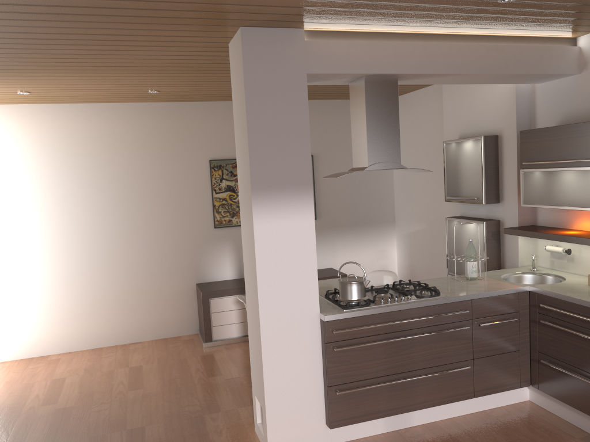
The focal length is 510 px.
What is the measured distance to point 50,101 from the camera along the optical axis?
5264 mm

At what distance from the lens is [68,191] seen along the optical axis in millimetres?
5516

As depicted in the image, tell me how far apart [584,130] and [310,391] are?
8.30 feet

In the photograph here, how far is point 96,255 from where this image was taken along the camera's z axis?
5647 mm

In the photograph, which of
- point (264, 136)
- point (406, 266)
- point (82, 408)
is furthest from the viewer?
point (406, 266)

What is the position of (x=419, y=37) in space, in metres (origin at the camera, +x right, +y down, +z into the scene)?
(0.83, -1.23, 3.42)

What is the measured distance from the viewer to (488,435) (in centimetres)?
341

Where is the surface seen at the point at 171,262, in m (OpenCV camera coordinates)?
(-1.43, 0.48, 5.90)

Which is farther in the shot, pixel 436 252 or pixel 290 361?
pixel 436 252

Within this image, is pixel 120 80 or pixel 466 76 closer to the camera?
pixel 466 76

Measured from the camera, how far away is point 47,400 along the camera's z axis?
4.38 metres

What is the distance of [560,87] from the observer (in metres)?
3.98

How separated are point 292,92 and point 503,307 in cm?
212

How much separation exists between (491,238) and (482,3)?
90.0 inches

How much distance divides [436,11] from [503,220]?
2.22m

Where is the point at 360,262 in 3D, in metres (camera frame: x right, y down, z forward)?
(0.85, 0.54, 6.61)

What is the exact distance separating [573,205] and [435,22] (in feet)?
5.29

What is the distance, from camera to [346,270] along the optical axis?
21.5 ft

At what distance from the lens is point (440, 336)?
351cm

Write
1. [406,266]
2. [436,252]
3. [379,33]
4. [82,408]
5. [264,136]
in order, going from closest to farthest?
[264,136], [379,33], [82,408], [436,252], [406,266]

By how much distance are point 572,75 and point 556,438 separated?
2590 mm

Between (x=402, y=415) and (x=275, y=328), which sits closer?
(x=275, y=328)

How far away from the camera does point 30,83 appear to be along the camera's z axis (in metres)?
4.29
